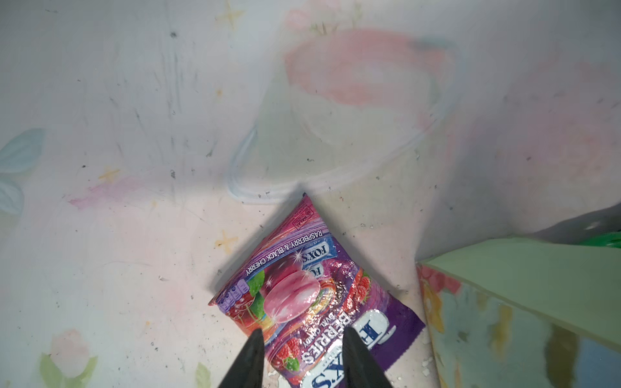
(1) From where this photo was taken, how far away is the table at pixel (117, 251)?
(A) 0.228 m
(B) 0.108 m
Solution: A
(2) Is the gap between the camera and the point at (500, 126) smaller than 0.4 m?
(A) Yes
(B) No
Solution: A
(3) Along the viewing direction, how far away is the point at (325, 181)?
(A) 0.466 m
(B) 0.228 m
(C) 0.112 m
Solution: B
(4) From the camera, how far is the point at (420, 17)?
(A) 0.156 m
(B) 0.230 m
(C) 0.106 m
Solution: B
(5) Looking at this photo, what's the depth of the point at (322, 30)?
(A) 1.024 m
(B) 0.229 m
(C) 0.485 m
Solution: B
